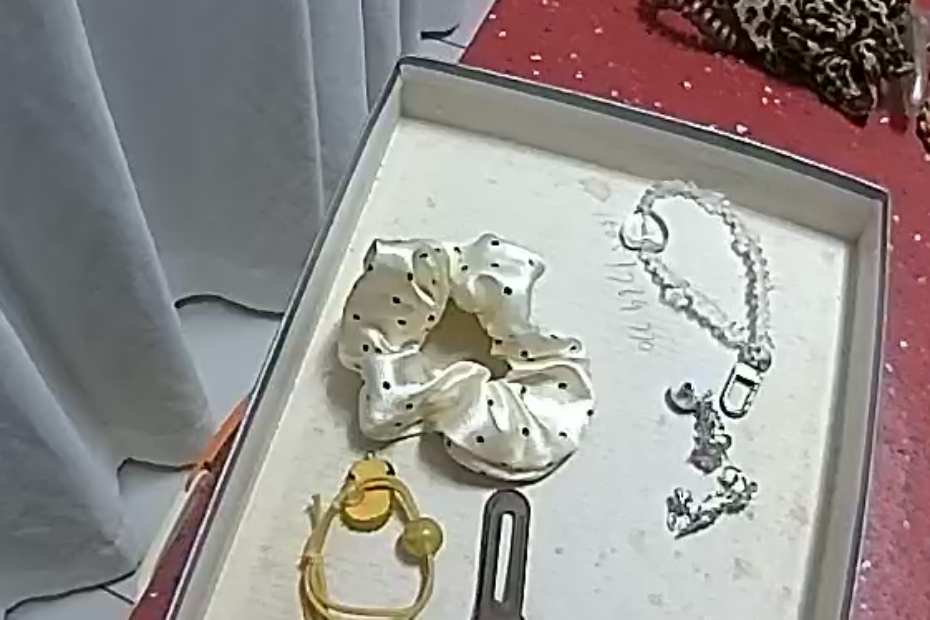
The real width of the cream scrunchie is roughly 9 cm.
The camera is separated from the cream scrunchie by 34 cm.
